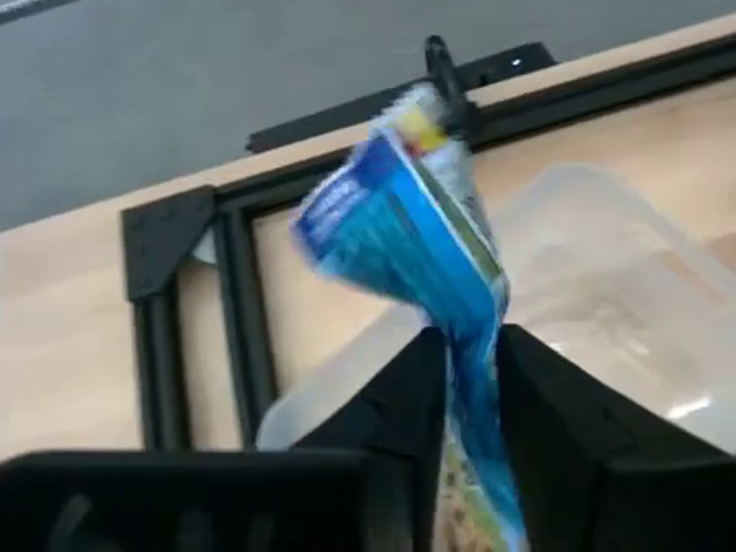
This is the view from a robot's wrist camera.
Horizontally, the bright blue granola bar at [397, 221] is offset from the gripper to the left.
